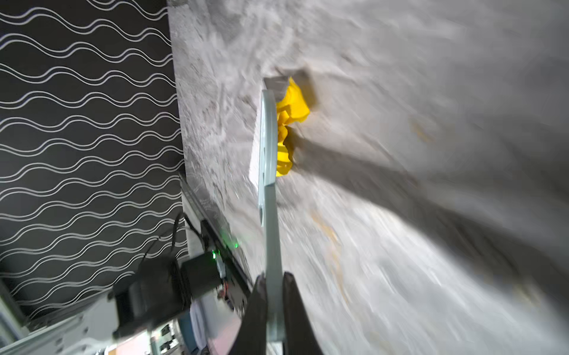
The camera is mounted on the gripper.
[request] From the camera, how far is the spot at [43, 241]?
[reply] Roughly 43.7 cm.
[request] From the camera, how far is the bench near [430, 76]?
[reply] Roughly 8.5 cm.
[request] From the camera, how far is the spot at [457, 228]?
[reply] Roughly 8.7 cm.
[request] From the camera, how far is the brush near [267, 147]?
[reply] Roughly 11.6 cm.
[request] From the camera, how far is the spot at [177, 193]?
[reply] Roughly 58.8 cm.
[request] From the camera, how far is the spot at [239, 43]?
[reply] Roughly 19.9 cm.
